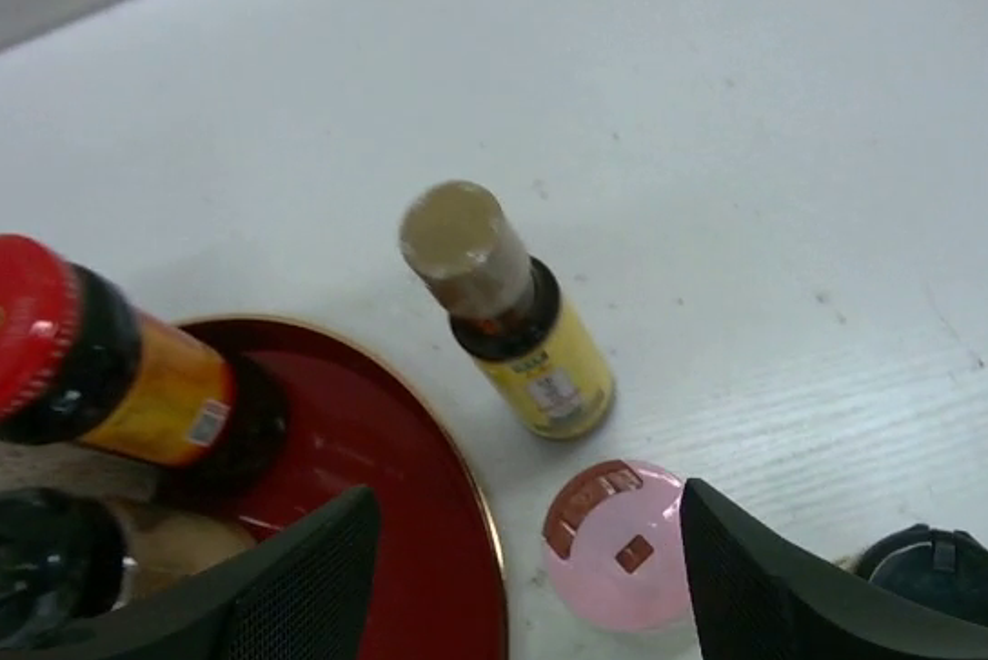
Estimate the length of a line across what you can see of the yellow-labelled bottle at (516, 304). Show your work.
True size ≈ 3.5 cm
Edge pixels: (459, 344), (554, 280)
Size in the image = √((554 − 459)² + (344 − 280)²) = 115 px
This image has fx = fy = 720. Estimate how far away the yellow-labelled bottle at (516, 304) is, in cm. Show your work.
Depth = focal length × true size / size in the image = 720 × 3.5 / 115 = 21.9 cm
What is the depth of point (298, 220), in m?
0.384
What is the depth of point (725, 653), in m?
0.114
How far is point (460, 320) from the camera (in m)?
0.217
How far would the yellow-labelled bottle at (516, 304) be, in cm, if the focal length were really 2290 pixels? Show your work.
Depth = focal length × true size / size in the image = 2290 × 3.5 / 115 = 69.7 cm
